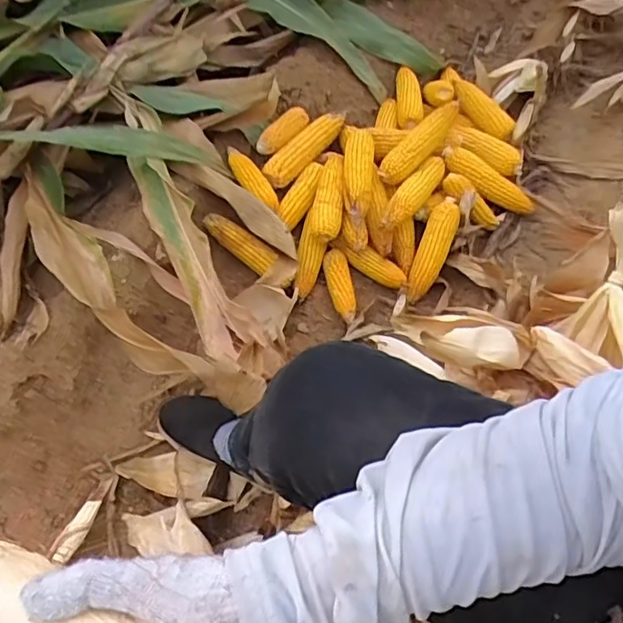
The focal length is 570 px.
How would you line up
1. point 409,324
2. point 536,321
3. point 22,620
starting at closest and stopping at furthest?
point 22,620, point 409,324, point 536,321

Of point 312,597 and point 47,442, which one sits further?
point 47,442

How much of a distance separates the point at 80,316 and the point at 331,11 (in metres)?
0.827

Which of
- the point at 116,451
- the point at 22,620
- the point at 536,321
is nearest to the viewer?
the point at 22,620

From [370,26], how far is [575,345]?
0.894 metres

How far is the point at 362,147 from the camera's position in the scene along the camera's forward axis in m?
1.068

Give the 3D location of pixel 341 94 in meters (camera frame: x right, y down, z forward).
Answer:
(0.062, -0.455, 1.186)

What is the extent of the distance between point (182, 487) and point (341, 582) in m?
0.564

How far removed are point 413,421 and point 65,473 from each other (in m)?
0.662

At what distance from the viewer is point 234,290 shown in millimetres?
1039

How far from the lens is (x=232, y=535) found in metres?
0.824

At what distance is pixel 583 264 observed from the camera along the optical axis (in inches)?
28.97

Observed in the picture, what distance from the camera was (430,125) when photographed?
1.042 m

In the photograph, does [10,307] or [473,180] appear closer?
[10,307]

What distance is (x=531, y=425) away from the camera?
0.350 metres

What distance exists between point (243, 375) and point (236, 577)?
403mm

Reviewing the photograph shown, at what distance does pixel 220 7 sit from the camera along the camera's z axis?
1.200 m

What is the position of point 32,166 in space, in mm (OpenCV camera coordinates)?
(-495, -258, 1008)

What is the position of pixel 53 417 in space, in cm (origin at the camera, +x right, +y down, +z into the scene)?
(-39.2, 16.2, 86.3)

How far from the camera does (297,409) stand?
413mm

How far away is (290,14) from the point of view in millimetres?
1171

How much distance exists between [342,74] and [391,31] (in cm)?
17.4
